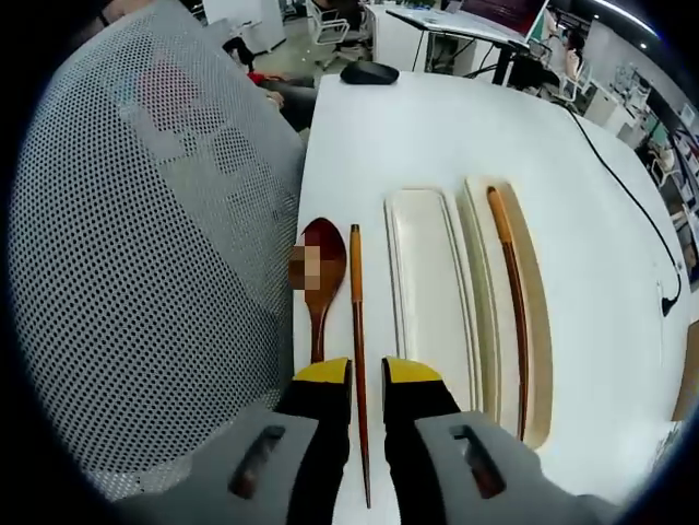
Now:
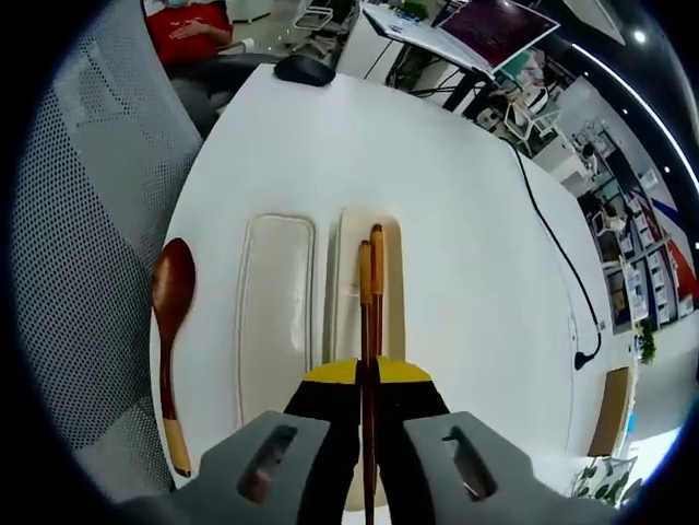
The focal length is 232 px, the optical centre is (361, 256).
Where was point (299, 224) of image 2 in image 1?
[430, 194]
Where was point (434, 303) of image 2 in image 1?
[550, 249]
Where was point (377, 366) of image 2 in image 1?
on the gripper
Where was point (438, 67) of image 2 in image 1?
[470, 49]
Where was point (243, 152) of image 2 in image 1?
[352, 145]
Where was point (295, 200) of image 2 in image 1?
[418, 176]
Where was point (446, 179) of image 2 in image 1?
[526, 145]
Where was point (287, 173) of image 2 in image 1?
[401, 155]
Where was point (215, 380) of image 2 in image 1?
[377, 347]
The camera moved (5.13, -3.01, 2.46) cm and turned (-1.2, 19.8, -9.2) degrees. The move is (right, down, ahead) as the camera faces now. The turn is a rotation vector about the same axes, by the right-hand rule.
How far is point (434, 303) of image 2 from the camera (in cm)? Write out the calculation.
Same point in image 1: (550, 249)
Lens distortion: too large to triangulate
Estimated depth ≈ 20.4 cm
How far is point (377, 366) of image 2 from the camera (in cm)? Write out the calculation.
Same point in image 1: it moves with the camera, so can't triangulate
Estimated depth ≈ 10.3 cm
